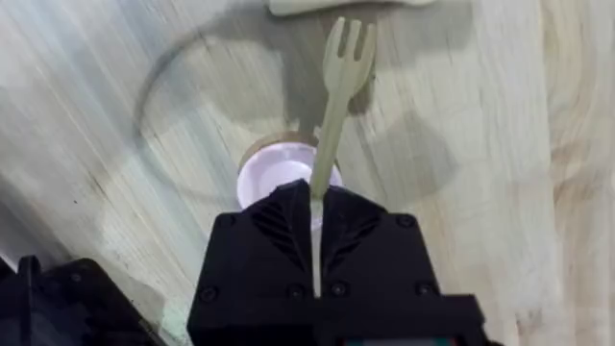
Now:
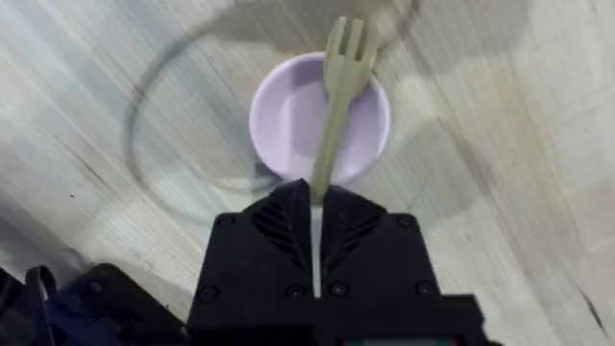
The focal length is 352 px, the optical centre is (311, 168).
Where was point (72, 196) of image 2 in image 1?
[75, 202]
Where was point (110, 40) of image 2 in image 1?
[143, 97]
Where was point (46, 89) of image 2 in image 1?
[80, 120]
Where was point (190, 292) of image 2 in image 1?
[157, 292]
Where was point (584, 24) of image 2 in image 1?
[480, 157]
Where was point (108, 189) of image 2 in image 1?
[108, 202]
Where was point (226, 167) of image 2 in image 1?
[209, 203]
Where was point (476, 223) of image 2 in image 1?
hidden
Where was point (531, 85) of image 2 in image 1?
[441, 188]
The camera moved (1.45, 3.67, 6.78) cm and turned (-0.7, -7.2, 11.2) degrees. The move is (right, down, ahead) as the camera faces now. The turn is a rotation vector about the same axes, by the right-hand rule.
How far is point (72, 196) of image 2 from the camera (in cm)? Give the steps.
In image 1: (75, 202)
Lens distortion: small
Without the rotation = (75, 202) rotated by (0.7, 7.2, -11.2) degrees = (144, 233)
Parallax in x = 144 − 72 = 72 px
Pixels from centre = 144 − 311 = -167 px
Depth = (focal length × move right − pixels from centre × move ahead) / parallax = (352 × 1.45 − (-167) × 6.78) / 72 = (510.4 − (-1132.26)) / 72 = 1642.66 / 72 = 22.8 cm
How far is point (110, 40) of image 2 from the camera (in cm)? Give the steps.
In image 1: (143, 97)
Lens distortion: small
Without the rotation = (143, 97) rotated by (0.7, 7.2, -11.2) degrees = (184, 124)
Parallax in y = 124 − 40 = 84 px
Pixels from centre = 124 − 168 = -44 px
Depth = (focal length × move down − pixels from centre × move ahead) / parallax = (352 × 3.67 − (-44) × 6.78) / 84 = (1291.84 − (-298.32)) / 84 = 1590.16 / 84 = 18.9 cm
